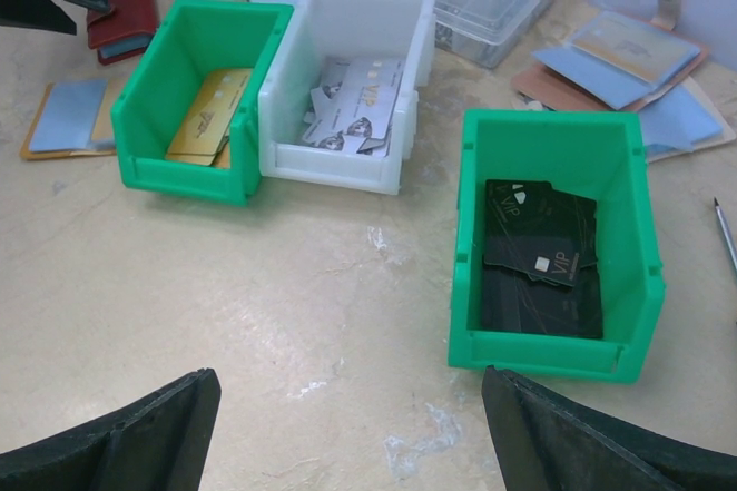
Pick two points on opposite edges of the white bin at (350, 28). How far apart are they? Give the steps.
Physical size ≈ 12.4 cm
Edges: (266, 76), (417, 98)
Size in the image = √((417 − 266)² + (98 − 76)²) = 153 px
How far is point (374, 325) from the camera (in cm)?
37.6
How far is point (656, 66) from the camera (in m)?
0.429
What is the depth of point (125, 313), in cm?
40.8
